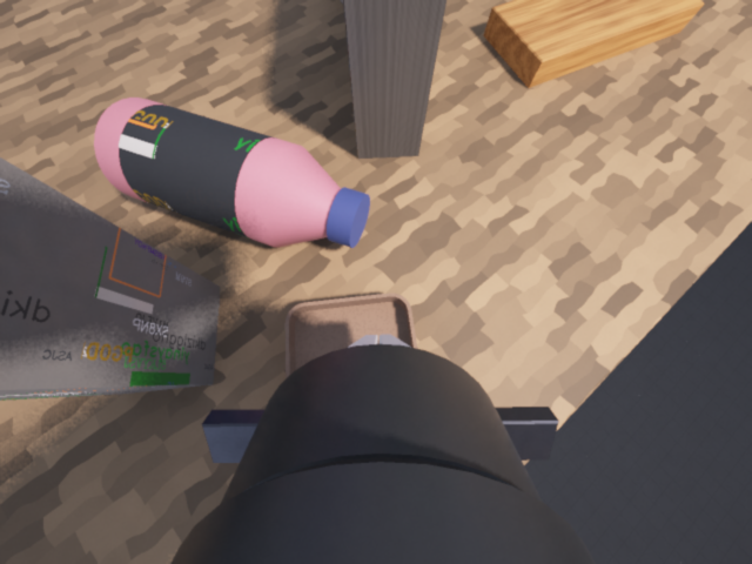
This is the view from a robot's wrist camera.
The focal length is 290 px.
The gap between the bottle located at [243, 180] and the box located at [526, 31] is 17.1 cm.
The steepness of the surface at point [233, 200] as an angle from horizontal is 47°.
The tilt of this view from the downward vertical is 19°.
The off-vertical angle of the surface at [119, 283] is 0°.
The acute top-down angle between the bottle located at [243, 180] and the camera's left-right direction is 20°.
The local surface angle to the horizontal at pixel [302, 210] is 47°.
